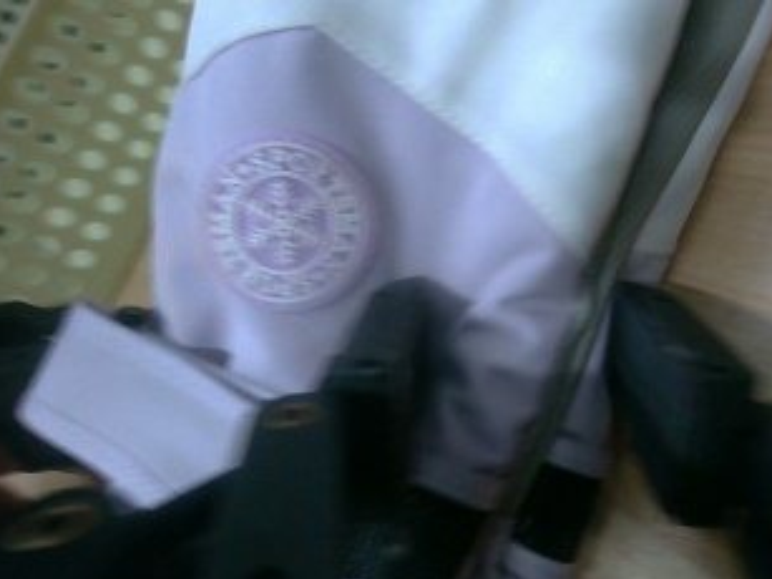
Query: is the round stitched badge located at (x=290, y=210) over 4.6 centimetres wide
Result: no
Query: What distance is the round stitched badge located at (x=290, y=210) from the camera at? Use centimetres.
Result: 10.0
